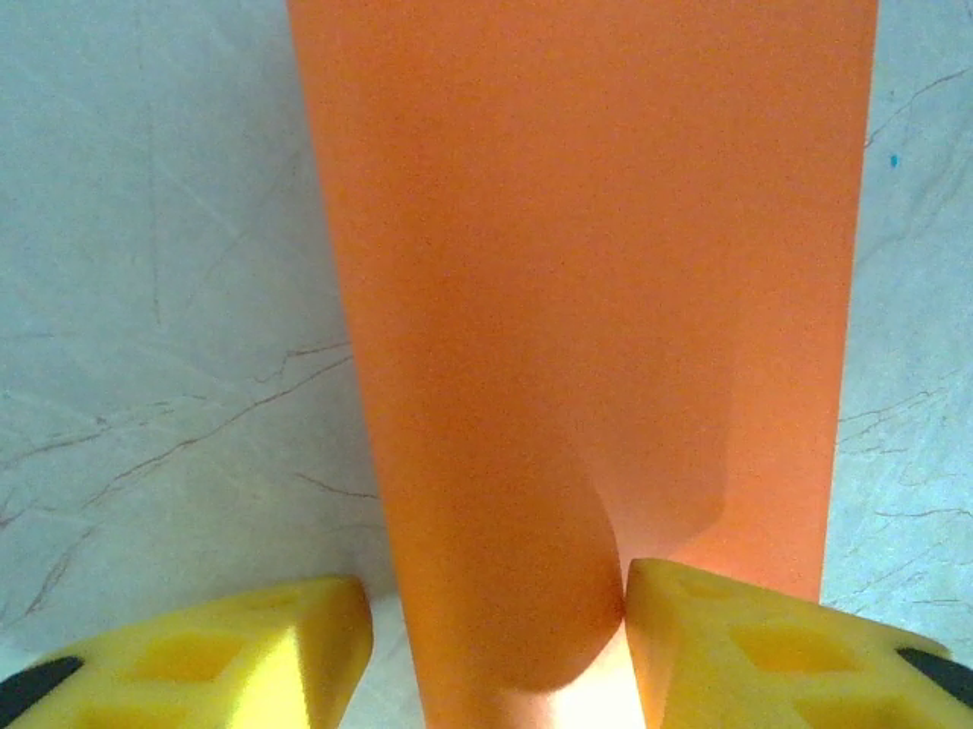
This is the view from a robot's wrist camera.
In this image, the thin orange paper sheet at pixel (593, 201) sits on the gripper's right.
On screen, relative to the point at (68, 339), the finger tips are lower.
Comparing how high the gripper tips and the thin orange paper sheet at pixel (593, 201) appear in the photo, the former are lower.
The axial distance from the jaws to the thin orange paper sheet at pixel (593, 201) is 1.6 cm.
